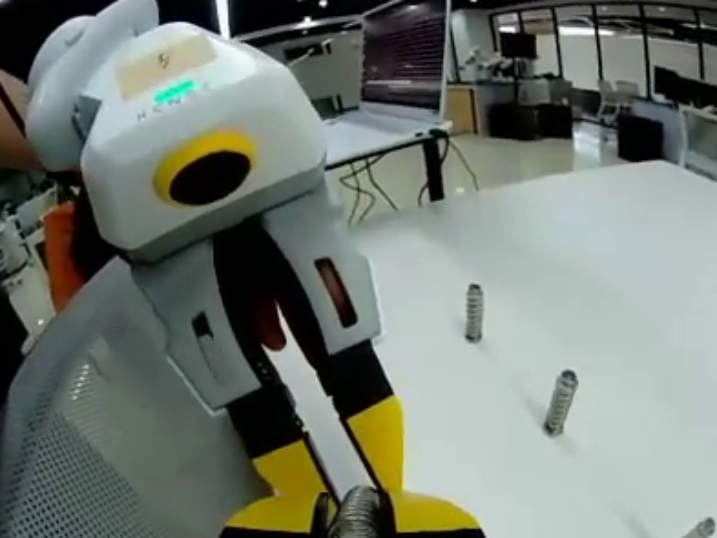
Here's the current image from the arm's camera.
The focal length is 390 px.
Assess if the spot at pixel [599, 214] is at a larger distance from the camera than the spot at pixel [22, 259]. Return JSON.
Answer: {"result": false}
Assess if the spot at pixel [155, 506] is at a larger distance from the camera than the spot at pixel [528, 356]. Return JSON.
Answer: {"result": false}
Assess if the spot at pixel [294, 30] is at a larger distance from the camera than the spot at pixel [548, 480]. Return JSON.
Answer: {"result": true}
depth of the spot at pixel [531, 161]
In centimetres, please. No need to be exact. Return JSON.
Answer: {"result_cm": 359}
